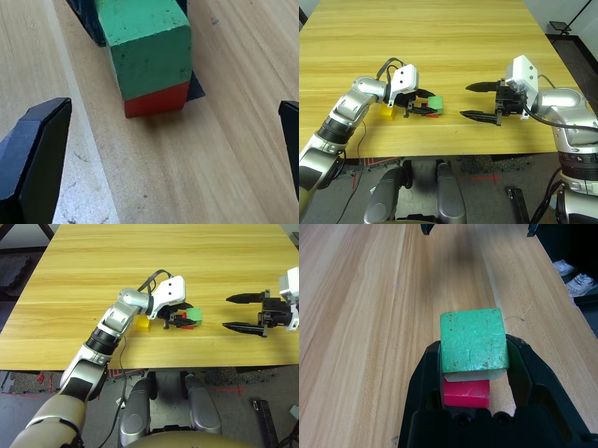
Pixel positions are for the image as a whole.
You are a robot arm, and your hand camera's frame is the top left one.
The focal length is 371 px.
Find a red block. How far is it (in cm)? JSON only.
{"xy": [158, 100], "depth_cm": 23.1}
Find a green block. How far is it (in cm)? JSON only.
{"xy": [149, 38], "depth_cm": 17.1}
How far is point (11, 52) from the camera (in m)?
0.270
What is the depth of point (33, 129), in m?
0.099
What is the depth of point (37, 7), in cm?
29.4
